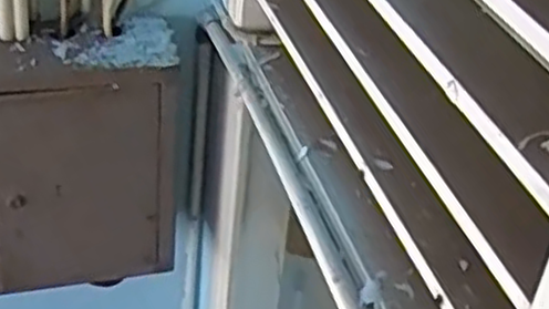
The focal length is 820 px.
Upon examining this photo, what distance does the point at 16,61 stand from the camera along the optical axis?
1.141m

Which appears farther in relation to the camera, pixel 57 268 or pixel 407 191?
pixel 57 268

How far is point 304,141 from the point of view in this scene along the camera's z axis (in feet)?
3.250

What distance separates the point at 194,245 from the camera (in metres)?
1.550

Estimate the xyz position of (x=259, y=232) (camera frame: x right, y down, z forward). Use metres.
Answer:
(-0.027, 0.142, 1.525)

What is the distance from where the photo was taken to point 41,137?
115.8cm

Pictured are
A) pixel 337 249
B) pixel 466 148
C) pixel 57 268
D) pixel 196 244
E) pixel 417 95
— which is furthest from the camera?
pixel 196 244

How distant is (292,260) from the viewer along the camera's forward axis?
157.0 cm

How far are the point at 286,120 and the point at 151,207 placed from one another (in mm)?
343

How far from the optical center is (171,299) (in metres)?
1.639

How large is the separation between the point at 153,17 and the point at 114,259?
39.0 centimetres

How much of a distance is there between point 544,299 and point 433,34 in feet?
0.947

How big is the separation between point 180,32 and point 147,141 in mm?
182

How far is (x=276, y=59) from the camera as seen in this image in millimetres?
1127

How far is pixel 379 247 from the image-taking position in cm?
84.3

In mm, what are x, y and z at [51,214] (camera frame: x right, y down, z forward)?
(-330, 88, 1235)

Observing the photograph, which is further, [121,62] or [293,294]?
[293,294]

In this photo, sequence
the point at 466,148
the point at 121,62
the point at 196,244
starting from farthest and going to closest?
the point at 196,244, the point at 121,62, the point at 466,148

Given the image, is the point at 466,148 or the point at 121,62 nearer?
the point at 466,148

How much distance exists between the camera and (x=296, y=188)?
92.4 cm

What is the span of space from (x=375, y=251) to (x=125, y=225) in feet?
1.828

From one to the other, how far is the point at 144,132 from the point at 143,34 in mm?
143

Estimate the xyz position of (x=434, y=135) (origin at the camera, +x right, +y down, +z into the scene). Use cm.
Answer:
(13.7, -1.6, 70.3)
